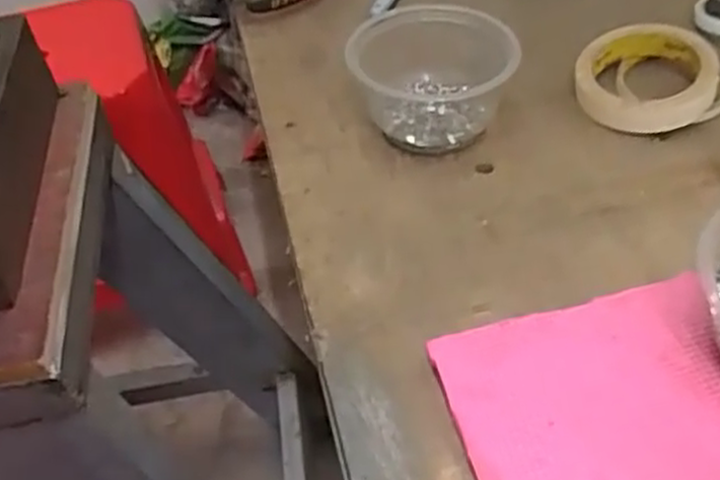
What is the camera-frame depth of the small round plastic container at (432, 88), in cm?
55.8
